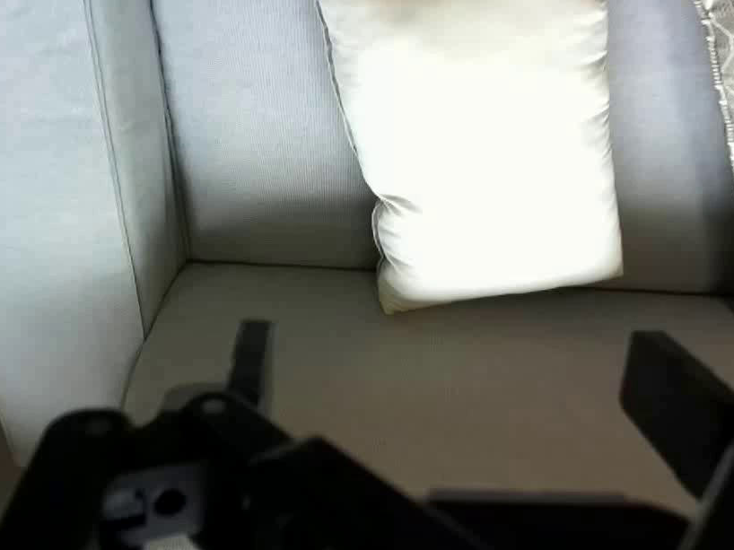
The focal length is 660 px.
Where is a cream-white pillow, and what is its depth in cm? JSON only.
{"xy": [465, 41], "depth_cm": 58.8}
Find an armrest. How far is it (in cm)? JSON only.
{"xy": [26, 88], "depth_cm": 65.1}
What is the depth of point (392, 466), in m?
0.644
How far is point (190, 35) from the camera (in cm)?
71.0
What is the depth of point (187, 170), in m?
0.798
